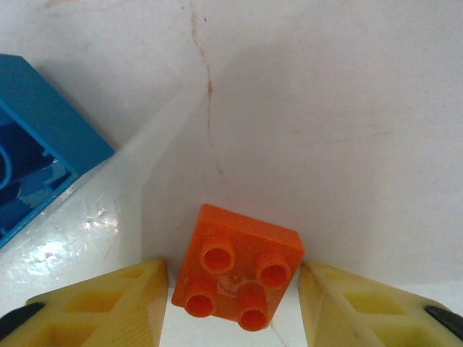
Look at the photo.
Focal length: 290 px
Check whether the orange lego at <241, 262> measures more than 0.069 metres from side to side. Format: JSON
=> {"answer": false}
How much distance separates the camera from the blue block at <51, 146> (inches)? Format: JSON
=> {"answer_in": 2.2}
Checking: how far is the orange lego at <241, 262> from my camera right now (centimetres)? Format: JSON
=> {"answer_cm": 8.0}
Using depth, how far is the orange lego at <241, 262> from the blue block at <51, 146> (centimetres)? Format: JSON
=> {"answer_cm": 5.5}
